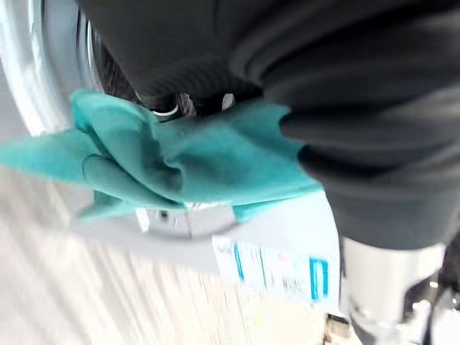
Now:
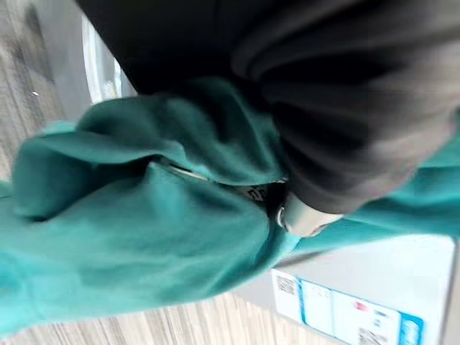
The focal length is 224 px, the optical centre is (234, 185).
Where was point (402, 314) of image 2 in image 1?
[312, 259]
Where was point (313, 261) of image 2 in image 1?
[243, 223]
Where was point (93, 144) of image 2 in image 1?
moved
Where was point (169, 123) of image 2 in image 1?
moved
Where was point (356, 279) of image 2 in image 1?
[276, 234]
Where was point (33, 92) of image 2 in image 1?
out of view
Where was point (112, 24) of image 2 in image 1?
on the gripper
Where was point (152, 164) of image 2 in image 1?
moved
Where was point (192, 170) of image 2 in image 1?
moved
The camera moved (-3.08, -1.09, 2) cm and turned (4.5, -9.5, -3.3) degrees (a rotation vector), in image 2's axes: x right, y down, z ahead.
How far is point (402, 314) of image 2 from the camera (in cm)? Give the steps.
Same point in image 1: (312, 259)
Lens distortion: small
With the camera's turn undone = (312, 259) rotated by (-4.5, 9.5, 3.3) degrees = (354, 292)
Parallax in x = 354 - 402 = -48 px
Pixels from centre = 354 - 234 = 120 px
Depth = (focal length * move right - pixels from centre * move ahead) / parallax = (224 * (-3.08) - 120 * 2) / (-48) = (-689.92 - 240) / (-48) = -929.92 / (-48) = 19.4 cm
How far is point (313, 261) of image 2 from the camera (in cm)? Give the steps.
Same point in image 1: (243, 223)
Lens distortion: small
With the camera's turn undone = (243, 223) rotated by (-4.5, 9.5, 3.3) degrees = (278, 244)
Parallax in x = 278 - 313 = -35 px
Pixels from centre = 278 - 234 = 44 px
Depth = (focal length * move right - pixels from centre * move ahead) / parallax = (224 * (-3.08) - 44 * 2) / (-35) = (-689.92 - 88) / (-35) = -777.92 / (-35) = 22.2 cm
